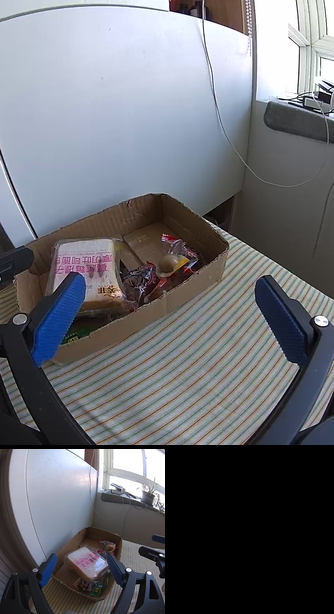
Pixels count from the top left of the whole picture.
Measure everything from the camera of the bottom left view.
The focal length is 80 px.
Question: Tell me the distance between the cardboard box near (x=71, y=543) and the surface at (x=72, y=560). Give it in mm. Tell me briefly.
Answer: It comes to 83 mm.

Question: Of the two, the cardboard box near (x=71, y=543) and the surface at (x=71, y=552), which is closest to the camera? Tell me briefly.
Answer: The surface at (x=71, y=552) is closest.

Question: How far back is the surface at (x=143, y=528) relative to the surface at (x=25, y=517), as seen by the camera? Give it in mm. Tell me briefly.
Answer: Depth difference is 459 mm.

